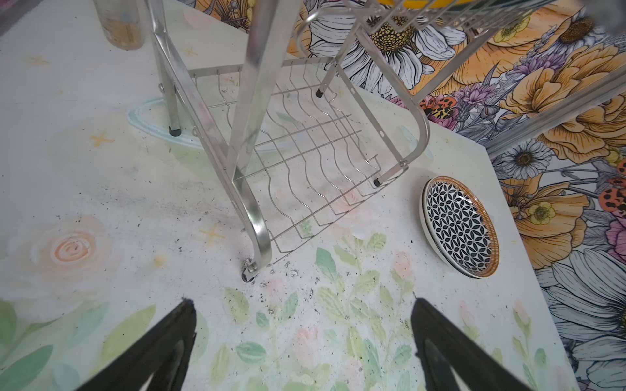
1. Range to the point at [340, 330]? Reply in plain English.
The camera sees the point at [340, 330] at a depth of 12.1 inches.
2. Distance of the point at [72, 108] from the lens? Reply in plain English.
The camera sees the point at [72, 108] at a depth of 11.3 inches.
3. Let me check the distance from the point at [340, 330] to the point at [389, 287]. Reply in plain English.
The point at [340, 330] and the point at [389, 287] are 4.5 inches apart.
